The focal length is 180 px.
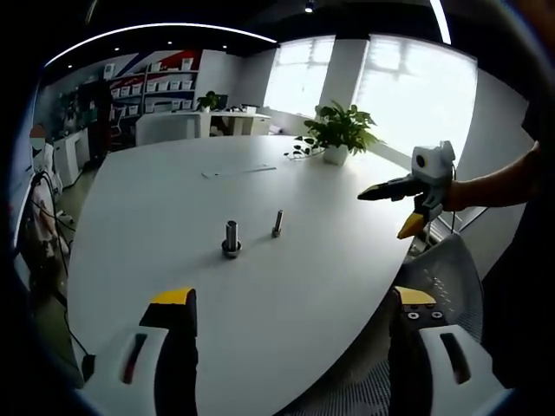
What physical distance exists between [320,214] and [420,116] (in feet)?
8.585

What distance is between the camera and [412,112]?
6.201 ft

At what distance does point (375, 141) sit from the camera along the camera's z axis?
923mm

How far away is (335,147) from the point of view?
96.2cm

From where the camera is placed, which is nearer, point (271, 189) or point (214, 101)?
point (271, 189)

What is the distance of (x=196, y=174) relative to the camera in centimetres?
55.9

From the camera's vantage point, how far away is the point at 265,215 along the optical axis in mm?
441

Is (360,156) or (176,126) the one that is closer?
(176,126)

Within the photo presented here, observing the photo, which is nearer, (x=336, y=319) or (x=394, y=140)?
(x=336, y=319)

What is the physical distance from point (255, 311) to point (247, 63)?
6.093 metres

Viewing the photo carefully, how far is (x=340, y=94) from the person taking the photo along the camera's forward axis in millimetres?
2556

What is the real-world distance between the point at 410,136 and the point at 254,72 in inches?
171.93

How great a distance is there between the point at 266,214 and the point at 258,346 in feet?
1.003

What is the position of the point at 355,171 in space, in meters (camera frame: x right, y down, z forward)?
(0.396, -0.239, 1.001)

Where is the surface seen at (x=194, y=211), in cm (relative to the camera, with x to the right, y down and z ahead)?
(-21.8, 0.0, 39.3)

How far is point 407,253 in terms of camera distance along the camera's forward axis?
42.5 centimetres

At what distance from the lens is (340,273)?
32.7cm
